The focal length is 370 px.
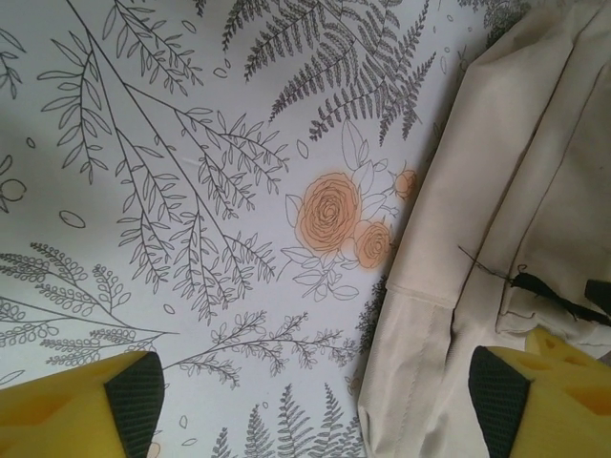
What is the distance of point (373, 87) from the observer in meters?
0.18

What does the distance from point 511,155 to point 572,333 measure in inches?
4.48

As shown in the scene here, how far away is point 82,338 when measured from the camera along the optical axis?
12.3 centimetres

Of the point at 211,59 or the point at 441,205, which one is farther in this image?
the point at 441,205

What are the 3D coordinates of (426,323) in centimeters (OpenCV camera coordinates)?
(7.0, 5.7, 22.2)

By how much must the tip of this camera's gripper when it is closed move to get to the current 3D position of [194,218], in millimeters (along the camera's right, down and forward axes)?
(-44, -38, 44)

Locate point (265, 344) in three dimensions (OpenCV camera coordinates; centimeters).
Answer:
(-2.0, 5.5, 17.6)

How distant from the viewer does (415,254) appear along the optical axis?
0.21 metres

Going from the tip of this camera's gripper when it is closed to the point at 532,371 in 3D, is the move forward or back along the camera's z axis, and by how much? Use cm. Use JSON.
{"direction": "back", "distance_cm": 1.8}

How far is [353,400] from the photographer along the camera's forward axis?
0.771 ft

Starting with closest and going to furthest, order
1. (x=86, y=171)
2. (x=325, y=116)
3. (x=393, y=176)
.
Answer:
(x=86, y=171) → (x=325, y=116) → (x=393, y=176)

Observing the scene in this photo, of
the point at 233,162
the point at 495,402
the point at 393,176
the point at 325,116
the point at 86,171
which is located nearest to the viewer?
the point at 495,402

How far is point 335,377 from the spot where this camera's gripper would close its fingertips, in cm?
13.5

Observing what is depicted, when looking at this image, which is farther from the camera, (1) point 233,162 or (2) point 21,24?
(1) point 233,162

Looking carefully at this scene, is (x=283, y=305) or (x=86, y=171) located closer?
(x=86, y=171)

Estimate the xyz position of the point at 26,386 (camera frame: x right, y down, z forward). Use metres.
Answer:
(-0.056, 0.031, 0.072)

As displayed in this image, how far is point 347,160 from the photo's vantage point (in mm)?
179

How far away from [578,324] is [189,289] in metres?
0.22

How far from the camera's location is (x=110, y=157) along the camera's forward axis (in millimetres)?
115

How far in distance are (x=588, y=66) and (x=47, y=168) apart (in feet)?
0.92

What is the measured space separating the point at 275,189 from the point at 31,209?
0.276 feet

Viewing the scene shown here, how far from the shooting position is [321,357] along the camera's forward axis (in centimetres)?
20.4

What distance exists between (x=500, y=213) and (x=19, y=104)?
0.24 metres

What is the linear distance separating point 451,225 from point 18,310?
0.20m

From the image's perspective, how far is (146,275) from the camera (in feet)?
0.43

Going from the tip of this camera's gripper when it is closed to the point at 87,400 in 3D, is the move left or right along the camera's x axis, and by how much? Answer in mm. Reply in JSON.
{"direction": "left", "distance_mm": 42}

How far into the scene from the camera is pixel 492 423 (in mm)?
84
